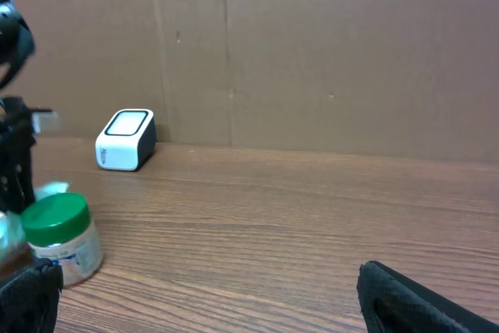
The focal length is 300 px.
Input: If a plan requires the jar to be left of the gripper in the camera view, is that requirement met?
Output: yes
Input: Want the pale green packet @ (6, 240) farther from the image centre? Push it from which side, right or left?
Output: right
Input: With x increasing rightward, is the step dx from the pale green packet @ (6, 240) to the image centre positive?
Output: yes
